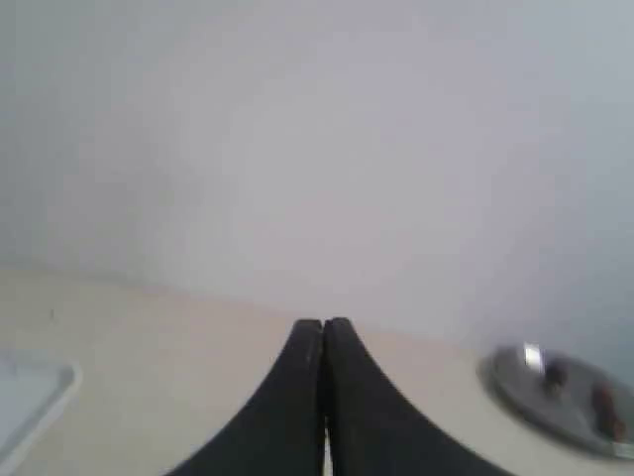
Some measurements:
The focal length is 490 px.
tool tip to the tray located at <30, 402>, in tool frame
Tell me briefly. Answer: Move the gripper 10.0 inches left, 9.2 inches down and 10.1 inches forward.
